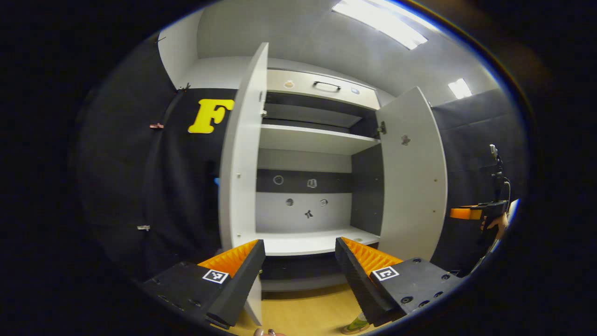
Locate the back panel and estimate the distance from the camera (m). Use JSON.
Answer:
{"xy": [303, 198], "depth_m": 0.705}

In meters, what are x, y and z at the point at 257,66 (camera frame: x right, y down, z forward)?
(-0.084, -0.243, 0.228)

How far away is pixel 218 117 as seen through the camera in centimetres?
85.3

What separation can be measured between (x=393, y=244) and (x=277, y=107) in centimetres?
79.5

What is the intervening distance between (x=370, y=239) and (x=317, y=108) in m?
0.67

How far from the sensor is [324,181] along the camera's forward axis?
740 millimetres

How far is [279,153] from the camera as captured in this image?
71.5cm

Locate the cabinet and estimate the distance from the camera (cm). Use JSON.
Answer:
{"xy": [322, 88], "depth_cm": 51.9}

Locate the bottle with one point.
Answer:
(357, 323)

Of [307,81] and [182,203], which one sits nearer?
[307,81]

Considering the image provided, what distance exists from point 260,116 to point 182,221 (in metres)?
0.83

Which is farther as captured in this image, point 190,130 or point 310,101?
point 190,130

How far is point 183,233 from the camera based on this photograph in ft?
2.08

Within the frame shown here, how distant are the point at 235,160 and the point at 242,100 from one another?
0.11 meters

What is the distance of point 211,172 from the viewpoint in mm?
796

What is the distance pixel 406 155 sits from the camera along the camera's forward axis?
39.9 centimetres

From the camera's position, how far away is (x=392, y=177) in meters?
0.46

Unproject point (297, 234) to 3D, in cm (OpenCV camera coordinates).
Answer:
(-0.3, 32.3, 61.6)

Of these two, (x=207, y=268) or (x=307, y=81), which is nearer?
(x=207, y=268)

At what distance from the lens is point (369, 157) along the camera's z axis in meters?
0.63

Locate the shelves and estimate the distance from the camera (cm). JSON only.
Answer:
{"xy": [308, 140], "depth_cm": 58.6}

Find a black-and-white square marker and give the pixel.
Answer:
(216, 276)
